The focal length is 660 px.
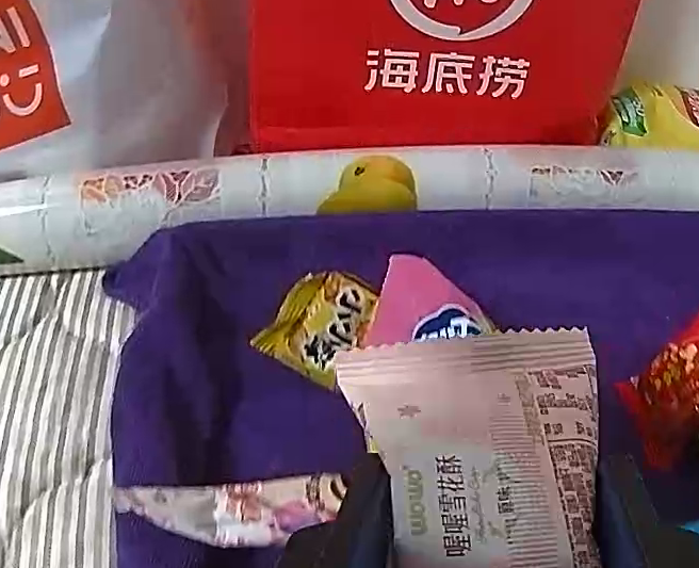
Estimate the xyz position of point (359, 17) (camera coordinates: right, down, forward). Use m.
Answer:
(0.001, -0.145, 0.339)

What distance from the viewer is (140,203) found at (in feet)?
1.088

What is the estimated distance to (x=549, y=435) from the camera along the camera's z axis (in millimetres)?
115

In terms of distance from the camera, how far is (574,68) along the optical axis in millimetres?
365

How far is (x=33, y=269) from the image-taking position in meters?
0.348

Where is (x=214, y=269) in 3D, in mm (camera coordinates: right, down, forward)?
(-71, -8, 338)

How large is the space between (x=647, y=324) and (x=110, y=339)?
0.294 m

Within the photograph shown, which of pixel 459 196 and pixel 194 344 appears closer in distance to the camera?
pixel 194 344

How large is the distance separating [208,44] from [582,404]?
33.4 cm

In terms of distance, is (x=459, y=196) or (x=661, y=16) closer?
(x=459, y=196)

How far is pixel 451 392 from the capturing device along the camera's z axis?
0.125 m

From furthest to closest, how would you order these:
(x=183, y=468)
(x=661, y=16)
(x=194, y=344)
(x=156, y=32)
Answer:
(x=661, y=16) → (x=156, y=32) → (x=194, y=344) → (x=183, y=468)

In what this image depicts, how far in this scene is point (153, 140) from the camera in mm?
361

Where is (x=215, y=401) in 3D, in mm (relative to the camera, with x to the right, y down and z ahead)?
(-60, 51, 285)

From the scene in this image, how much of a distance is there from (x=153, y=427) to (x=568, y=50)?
30.2 centimetres

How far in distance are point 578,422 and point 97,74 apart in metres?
0.296

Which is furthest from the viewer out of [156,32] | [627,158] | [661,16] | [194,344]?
[661,16]

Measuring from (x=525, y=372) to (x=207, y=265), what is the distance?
0.236 meters

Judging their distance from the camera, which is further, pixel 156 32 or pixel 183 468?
pixel 156 32

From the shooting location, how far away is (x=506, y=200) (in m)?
0.357

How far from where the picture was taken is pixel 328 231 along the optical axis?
34.9 cm

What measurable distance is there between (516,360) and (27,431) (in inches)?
10.01

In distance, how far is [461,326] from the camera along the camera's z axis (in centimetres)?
24.3
